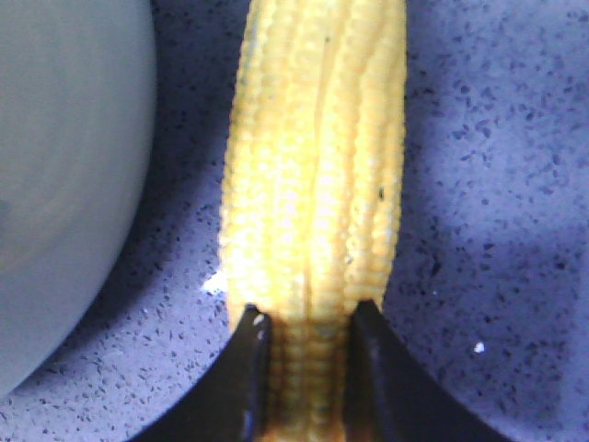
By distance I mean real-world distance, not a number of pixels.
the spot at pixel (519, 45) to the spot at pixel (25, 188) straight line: 5.6 inches
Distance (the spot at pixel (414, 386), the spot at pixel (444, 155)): 3.4 inches
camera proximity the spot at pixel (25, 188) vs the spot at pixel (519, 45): The spot at pixel (25, 188)
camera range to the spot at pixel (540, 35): 5.3 inches
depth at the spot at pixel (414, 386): 3.0 inches
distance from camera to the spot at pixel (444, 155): 5.6 inches
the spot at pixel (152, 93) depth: 5.3 inches
